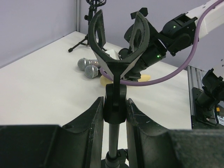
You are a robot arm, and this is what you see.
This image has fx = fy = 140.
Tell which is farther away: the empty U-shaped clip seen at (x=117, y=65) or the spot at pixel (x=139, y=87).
the spot at pixel (x=139, y=87)
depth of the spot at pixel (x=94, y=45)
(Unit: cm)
roughly 9.5cm
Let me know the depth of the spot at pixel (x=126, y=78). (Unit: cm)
roughly 40.5cm
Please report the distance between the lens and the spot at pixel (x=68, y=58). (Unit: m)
roughly 0.622m
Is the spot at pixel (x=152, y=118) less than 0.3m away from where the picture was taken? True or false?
false
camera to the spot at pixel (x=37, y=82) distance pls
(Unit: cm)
roughly 47.7cm
